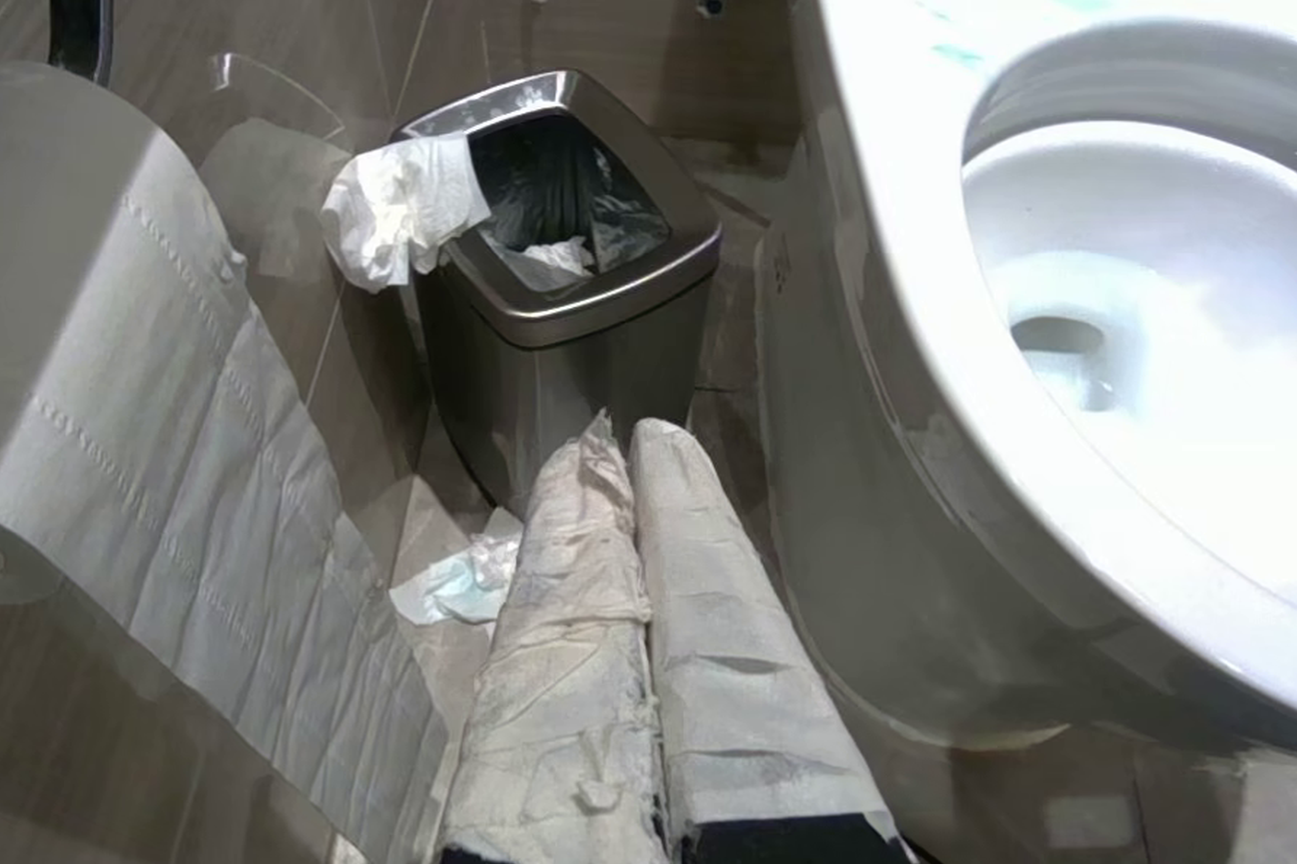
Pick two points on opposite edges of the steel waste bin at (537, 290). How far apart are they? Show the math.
True size: about 22.3 cm
Edges: (419, 312), (718, 257)
Apparent size = sqrt((718 - 419)^2 + (312 - 257)^2) = 304 px
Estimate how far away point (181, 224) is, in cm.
22.5
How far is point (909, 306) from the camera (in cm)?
43.8
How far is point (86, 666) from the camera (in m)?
0.372
